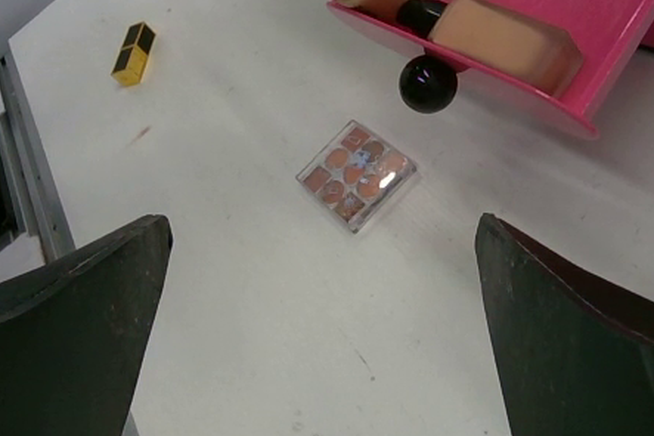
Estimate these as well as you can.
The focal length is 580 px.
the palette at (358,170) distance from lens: 43.0 cm
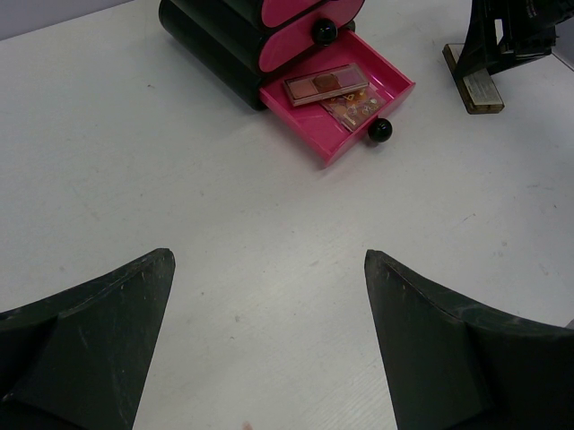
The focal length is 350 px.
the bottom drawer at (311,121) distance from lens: 46.1 cm
